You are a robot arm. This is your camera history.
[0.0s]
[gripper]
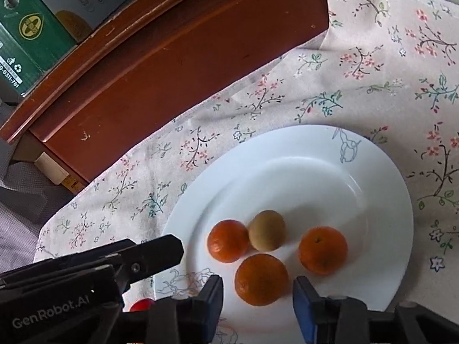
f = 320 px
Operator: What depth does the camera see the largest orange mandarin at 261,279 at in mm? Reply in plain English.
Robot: The largest orange mandarin at 261,279 sits 196mm from the camera.
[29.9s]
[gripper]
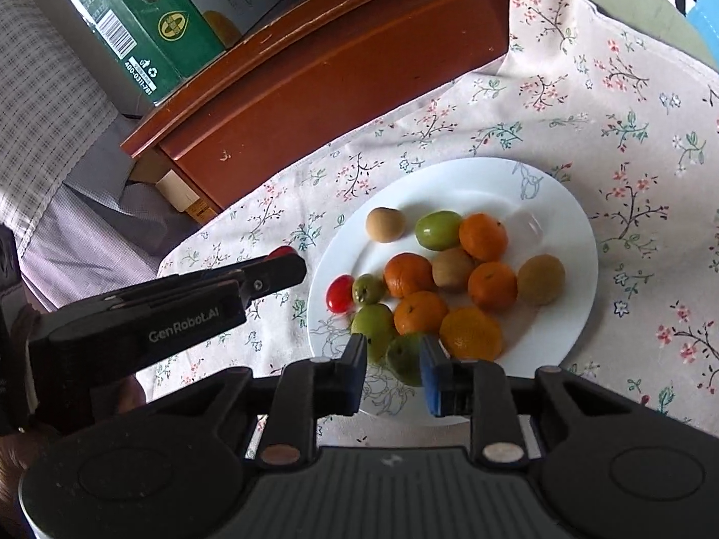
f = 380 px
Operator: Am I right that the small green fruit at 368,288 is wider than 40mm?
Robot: no
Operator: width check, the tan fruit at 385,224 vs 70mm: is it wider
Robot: no
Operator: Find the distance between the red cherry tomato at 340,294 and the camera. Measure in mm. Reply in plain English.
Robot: The camera is separated from the red cherry tomato at 340,294 by 264mm.
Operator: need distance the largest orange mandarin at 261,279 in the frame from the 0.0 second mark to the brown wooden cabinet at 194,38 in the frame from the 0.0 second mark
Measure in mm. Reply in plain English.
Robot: The distance separating the largest orange mandarin at 261,279 in the frame from the 0.0 second mark and the brown wooden cabinet at 194,38 in the frame from the 0.0 second mark is roughly 275mm.
